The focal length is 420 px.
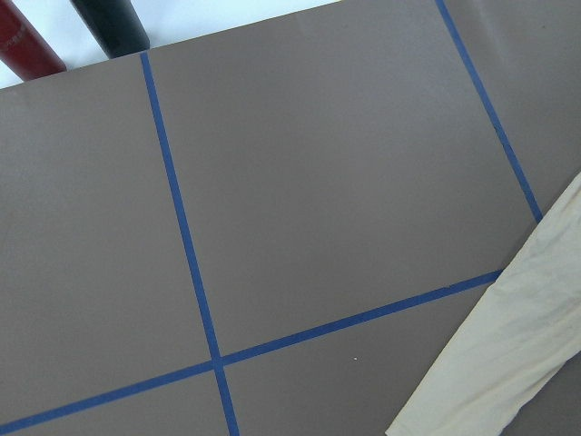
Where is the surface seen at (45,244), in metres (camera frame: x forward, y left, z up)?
(0.489, 0.284, -0.028)

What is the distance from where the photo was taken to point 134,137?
522 mm

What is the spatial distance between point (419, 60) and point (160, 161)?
1.163 feet

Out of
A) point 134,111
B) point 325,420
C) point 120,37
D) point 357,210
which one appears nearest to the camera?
point 325,420

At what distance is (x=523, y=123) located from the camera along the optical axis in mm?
524

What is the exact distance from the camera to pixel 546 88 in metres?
0.54

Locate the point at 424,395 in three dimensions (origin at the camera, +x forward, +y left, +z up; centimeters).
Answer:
(44.4, -14.0, -18.4)

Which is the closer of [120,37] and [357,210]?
[357,210]

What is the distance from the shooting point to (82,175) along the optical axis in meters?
0.51

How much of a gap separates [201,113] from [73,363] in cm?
32.2

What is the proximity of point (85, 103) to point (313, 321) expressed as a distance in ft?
1.28

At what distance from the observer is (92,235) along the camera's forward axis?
491mm

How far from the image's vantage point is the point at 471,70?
1.782 feet

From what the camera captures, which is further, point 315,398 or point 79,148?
point 79,148

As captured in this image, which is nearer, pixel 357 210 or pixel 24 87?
pixel 357 210

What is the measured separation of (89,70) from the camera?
54.6 centimetres

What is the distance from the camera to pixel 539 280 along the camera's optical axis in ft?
1.55

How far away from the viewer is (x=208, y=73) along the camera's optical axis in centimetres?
54.4

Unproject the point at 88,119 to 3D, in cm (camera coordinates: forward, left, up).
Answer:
(52.9, 25.4, 12.7)

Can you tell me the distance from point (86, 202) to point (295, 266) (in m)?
0.26

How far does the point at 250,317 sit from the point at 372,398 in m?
0.16

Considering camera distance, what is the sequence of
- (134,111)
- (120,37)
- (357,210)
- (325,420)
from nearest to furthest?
(325,420) < (357,210) < (134,111) < (120,37)

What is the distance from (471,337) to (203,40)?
48.9cm
